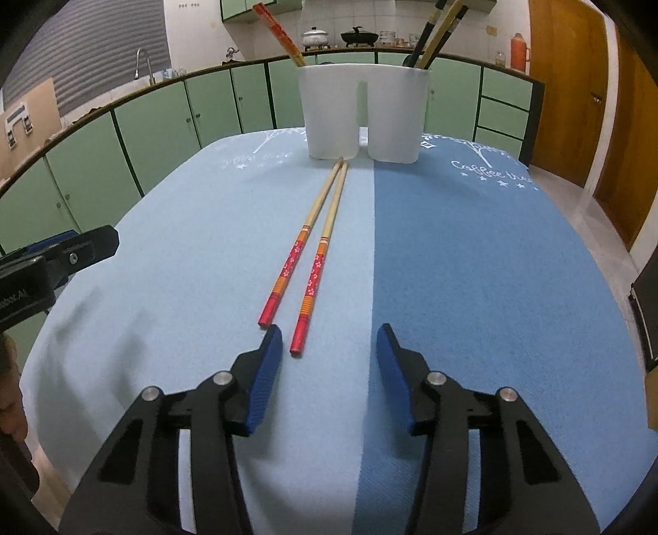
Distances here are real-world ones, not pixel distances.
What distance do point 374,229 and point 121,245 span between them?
26.4 centimetres

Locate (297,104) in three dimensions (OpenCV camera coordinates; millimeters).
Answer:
(-274, -1359, 1756)

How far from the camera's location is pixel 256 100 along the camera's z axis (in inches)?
64.54

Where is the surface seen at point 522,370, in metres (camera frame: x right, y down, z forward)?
(0.106, 0.056, 0.101)

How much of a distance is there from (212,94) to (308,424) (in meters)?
1.841

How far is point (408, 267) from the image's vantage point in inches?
6.32

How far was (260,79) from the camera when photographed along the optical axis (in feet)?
5.193

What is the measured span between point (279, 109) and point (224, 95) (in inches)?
23.96

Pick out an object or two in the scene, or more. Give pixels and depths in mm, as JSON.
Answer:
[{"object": "white two-part holder", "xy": [396, 115], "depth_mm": 238}, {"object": "darker blue mat", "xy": [472, 268], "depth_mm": 157}]

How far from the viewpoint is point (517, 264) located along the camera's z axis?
0.511 feet

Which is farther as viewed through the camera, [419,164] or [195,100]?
[195,100]

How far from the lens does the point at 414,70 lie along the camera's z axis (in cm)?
19.1

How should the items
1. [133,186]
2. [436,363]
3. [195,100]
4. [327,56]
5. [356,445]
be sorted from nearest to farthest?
1. [356,445]
2. [436,363]
3. [133,186]
4. [195,100]
5. [327,56]

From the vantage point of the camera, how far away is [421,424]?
0.062 m

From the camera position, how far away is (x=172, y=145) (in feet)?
3.750

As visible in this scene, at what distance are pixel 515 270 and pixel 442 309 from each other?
3.08 inches

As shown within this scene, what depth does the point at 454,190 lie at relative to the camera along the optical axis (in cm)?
23.2

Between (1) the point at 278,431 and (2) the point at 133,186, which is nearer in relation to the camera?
(1) the point at 278,431
